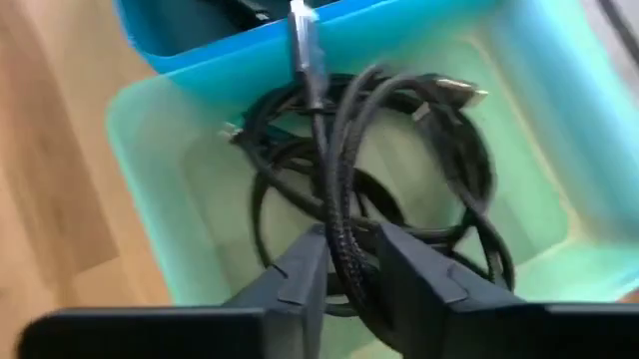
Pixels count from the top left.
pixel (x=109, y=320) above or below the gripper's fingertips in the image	below
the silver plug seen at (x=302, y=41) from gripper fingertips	3.3 inches
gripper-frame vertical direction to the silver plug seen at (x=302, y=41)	up
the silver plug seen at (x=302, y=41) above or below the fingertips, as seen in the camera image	above
